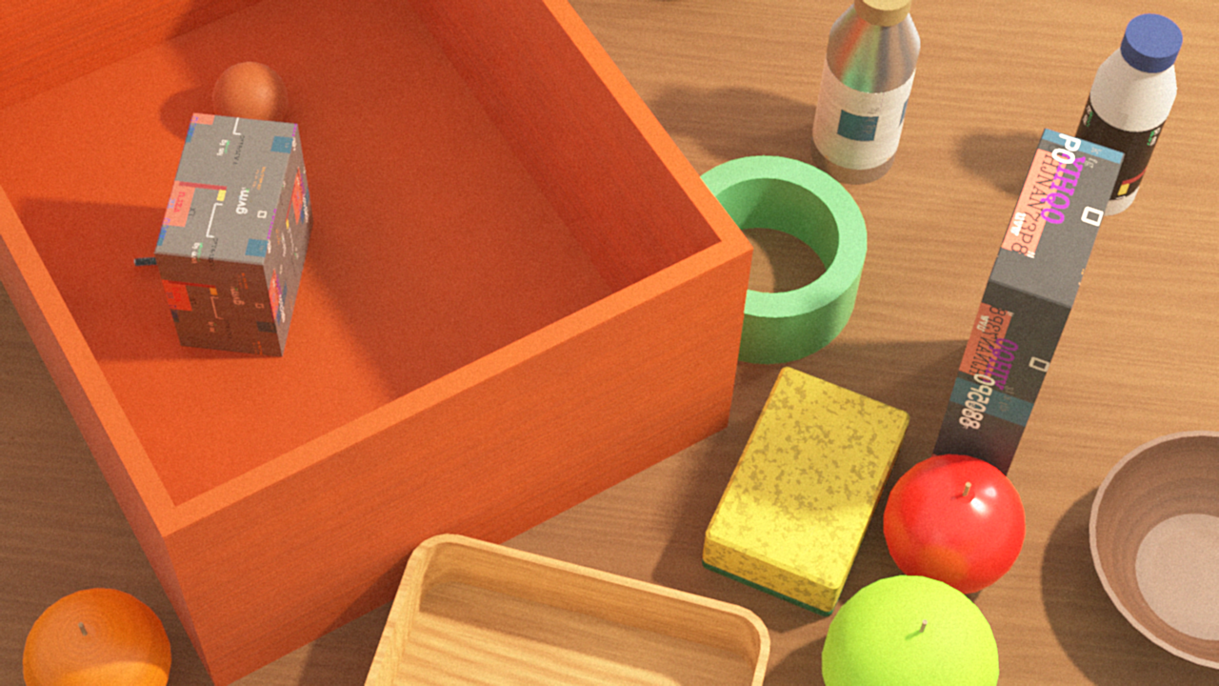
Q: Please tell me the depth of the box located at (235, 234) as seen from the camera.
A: 106.8 cm
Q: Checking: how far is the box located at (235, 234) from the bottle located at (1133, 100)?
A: 47.9 cm
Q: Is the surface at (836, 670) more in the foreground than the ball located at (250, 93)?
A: Yes
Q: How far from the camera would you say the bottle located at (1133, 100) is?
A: 111.9 cm
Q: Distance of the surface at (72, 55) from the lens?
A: 121.8 cm
